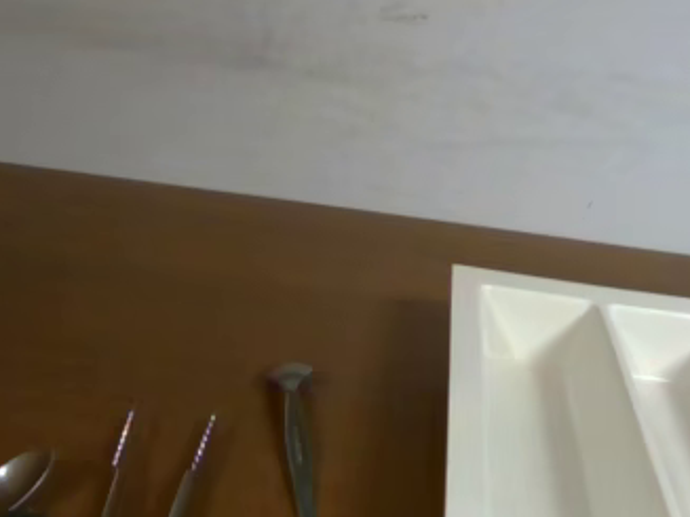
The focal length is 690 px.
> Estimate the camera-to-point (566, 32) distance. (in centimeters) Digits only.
54.0
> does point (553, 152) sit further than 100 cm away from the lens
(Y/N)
N
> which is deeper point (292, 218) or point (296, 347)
point (292, 218)
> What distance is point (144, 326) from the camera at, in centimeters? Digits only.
42.9
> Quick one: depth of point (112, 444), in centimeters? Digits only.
33.6
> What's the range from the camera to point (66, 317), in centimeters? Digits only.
43.2
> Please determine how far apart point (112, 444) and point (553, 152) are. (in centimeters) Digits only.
42.3
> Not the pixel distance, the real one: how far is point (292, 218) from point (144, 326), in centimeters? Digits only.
19.7
